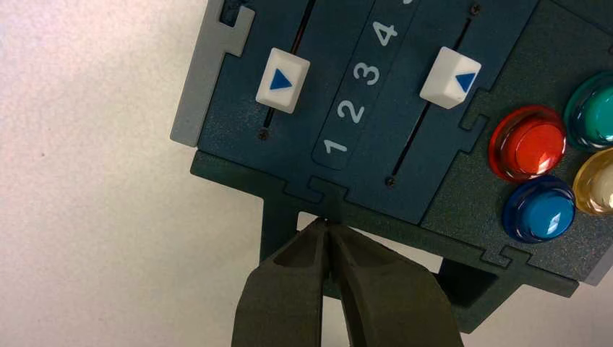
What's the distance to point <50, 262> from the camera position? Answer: 15.6 centimeters
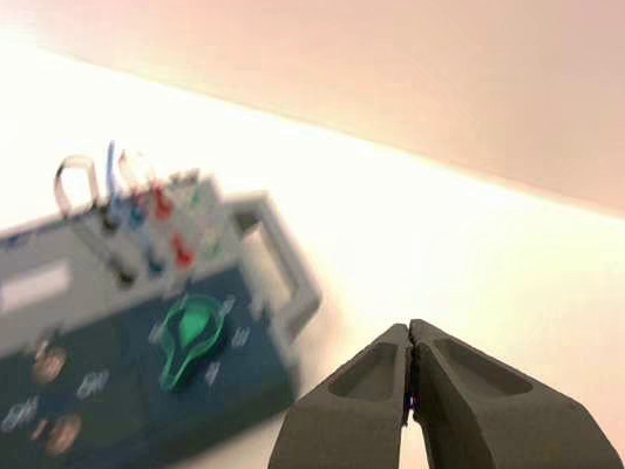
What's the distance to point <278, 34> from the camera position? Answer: 53.4 centimeters
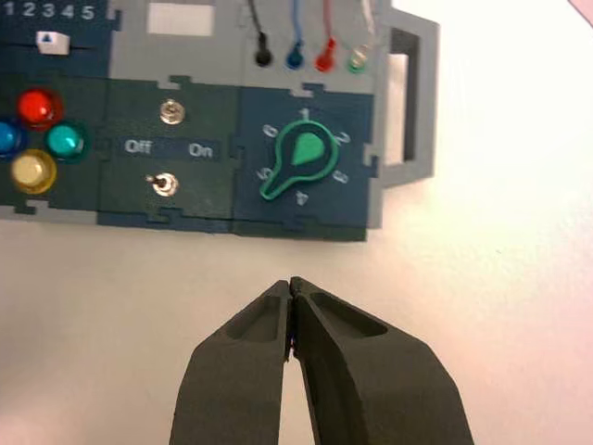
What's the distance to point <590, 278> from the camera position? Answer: 39.0 centimeters
